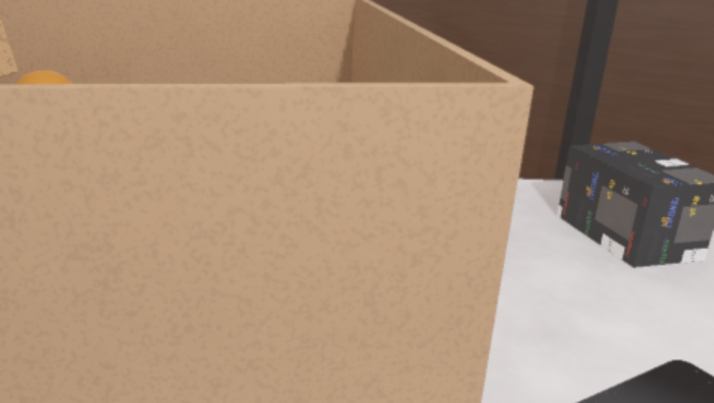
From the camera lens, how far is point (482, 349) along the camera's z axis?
324 millimetres

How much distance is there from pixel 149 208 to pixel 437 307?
0.148m

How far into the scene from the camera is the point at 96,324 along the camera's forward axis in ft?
0.921

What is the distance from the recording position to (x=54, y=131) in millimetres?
238

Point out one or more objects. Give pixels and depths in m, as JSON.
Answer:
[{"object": "box", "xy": [641, 202], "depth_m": 0.572}]

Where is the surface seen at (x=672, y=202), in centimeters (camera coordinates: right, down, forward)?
(26.7, -0.1, 57.2)

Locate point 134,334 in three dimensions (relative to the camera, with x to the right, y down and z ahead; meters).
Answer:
(-0.110, 0.066, 0.287)

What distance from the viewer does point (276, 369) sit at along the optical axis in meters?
0.309

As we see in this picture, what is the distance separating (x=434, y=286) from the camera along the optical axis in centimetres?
30.3

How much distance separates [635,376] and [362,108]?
0.969 feet

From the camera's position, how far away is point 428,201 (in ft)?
0.929

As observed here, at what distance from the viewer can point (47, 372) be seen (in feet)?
0.943

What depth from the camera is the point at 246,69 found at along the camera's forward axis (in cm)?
62.8
